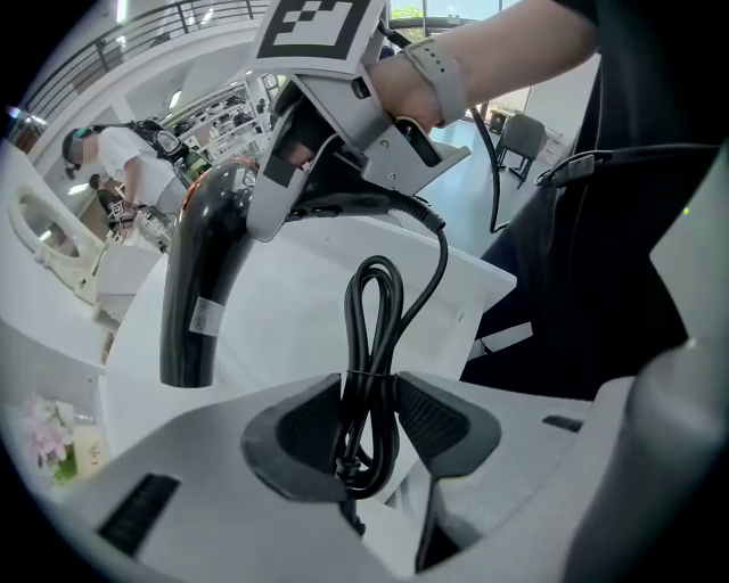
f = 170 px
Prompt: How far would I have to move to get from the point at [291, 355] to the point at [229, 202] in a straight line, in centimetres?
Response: About 23.3 centimetres, straight-line.

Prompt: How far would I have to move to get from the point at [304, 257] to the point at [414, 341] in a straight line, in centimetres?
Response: About 27.2 centimetres, straight-line.

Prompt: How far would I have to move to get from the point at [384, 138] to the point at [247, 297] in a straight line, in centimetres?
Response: About 37.0 centimetres, straight-line.

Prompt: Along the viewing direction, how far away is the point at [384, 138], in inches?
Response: I'd say 3.4 inches.

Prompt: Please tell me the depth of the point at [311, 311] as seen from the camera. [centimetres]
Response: It's about 29.3 centimetres away.

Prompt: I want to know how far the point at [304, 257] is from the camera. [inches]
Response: It's about 13.9 inches away.

